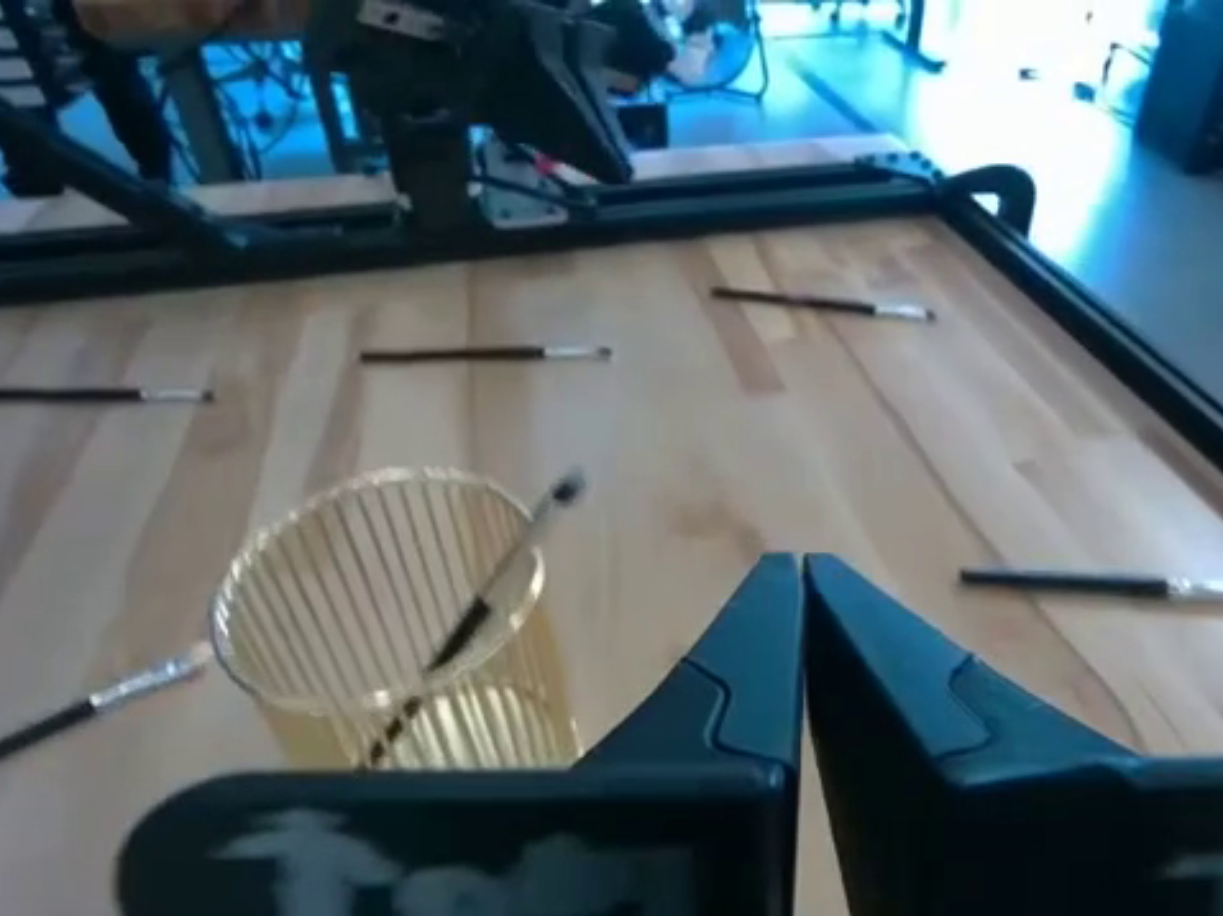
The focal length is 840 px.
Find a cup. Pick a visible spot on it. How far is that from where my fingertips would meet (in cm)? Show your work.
Where the fingertips would meet: pixel (815, 594), depth ≈ 10.9 cm
Cup: pixel (356, 579), depth ≈ 23.8 cm
Ahead = object depth − fingertip depth = 23.8 − 10.9 = 12.9 cm
Right of the fingertips ≈ -11.9 cm
Down from the fingertips ≈ 1.8 cm
Straight-line distance = √(ahead² + right² + down²) = √(12.9² + (-11.9)² + 1.8²) = 17.6 cm
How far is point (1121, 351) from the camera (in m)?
0.461
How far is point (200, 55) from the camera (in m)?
1.327
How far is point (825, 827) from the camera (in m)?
0.261
